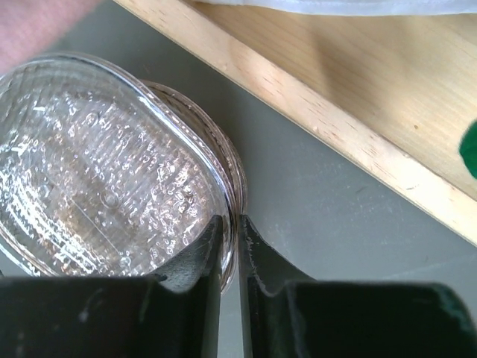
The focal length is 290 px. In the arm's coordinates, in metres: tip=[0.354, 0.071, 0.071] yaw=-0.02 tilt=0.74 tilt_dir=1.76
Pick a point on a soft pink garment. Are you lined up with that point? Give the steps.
Soft pink garment: pixel (32, 24)
Going straight down, the gripper lands at: (246, 199)
Error right in the image ≈ -0.150 m
Error up in the image ≈ 0.118 m
Image right, in the arm's axes = (cos(yaw), sin(yaw)) = (cos(-0.02), sin(-0.02)) = (1.000, -0.020)
Image up, in the arm's axes = (-sin(yaw), cos(yaw)) = (0.020, 1.000)
Move = error right * image right + error up * image up = -0.150 * (1.000, -0.020) + 0.118 * (0.020, 1.000) = (-0.148, 0.121) m
Goal = tip + move = (0.354, 0.071) + (-0.148, 0.121) = (0.206, 0.192) m
Distance to move = sqrt((-0.148)^2 + 0.121^2) = 0.191 m
Lined up (within 0.02 m)? 0.191 >= 0.02, so no
